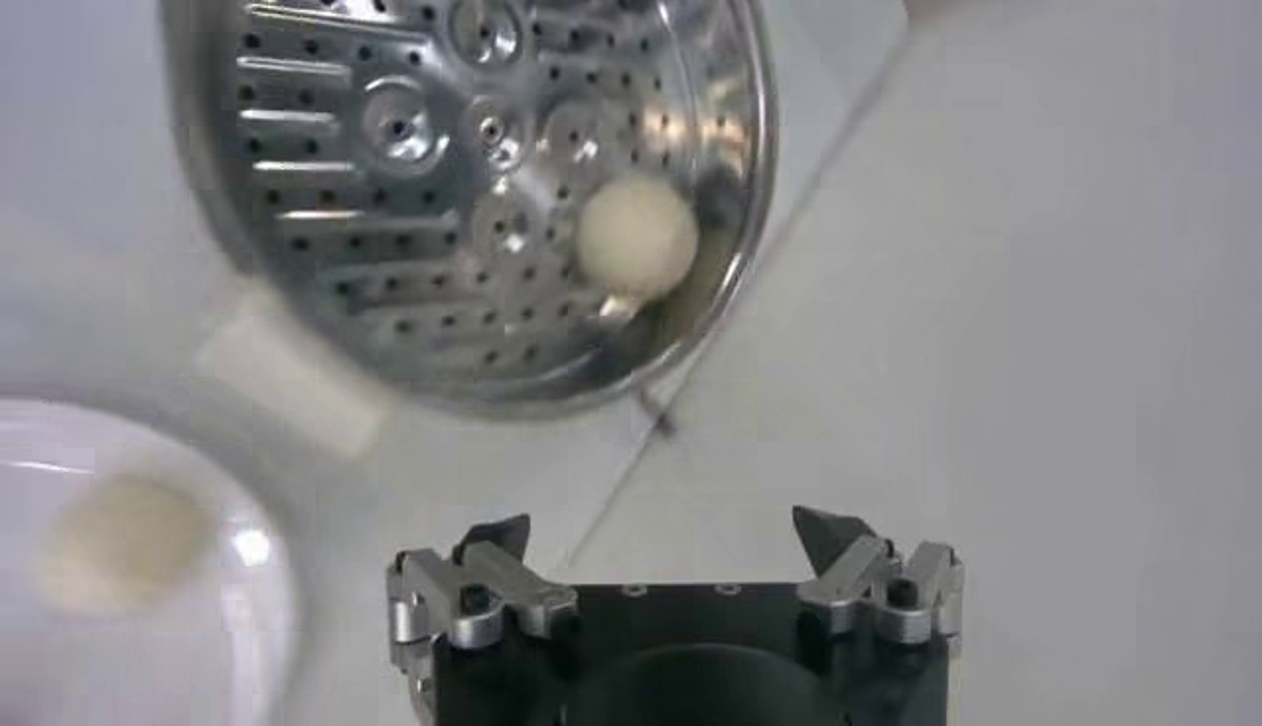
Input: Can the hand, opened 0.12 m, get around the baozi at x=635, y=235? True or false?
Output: True.
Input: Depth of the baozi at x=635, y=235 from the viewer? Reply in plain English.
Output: I'd say 0.368 m.
